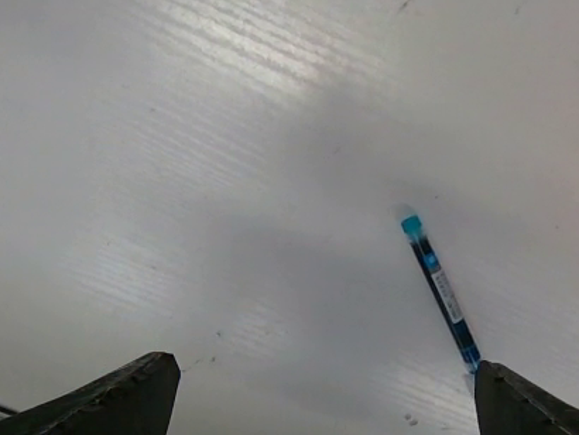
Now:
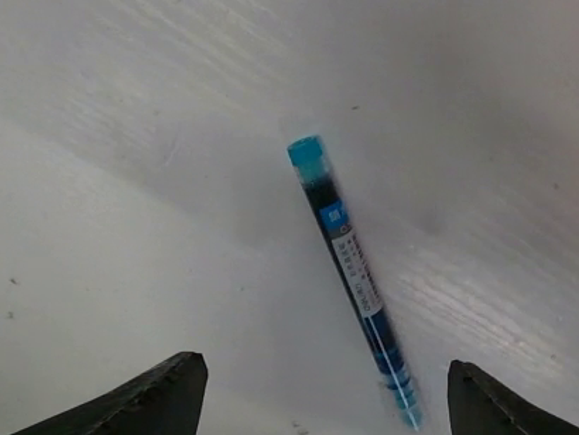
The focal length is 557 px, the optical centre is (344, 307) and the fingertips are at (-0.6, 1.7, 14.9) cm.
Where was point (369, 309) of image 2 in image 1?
[456, 317]
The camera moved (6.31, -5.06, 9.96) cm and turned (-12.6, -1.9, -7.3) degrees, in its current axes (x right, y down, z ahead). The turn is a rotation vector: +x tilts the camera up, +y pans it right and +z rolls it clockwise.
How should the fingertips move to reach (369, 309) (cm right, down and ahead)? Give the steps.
Same point in image 1: (456, 317)
Lens distortion: small
Corrected for the turn = (456, 317) rotated by (12.6, 1.9, 7.3) degrees = (483, 209)
Disparity in x = 483 − 369 = 114 px
Pixels from centre = 483 − 344 = 139 px
Depth = (focal length × move right − pixels from centre × move ahead) / disparity = (557 × 6.31 − 139 × 9.96) / 114 = (3514.67 − 1384.44) / 114 = 2130.23 / 114 = 18.7 cm
Right of the camera = (x − centre x) × depth / focal length = (369 − 344) × 18.7 / 557 = 0.8 cm
Down from the camera = (y − centre y) × depth / focal length = (309 − 307) × 18.7 / 557 = 0.1 cm
From the fingertips = (right, down, depth) − fingertips = (0.8, 0.1, 18.7) − (-0.6, 1.7, 14.9) = (1.4, -1.6, 3.8) cm
Would closing now pinch that exact spot? no
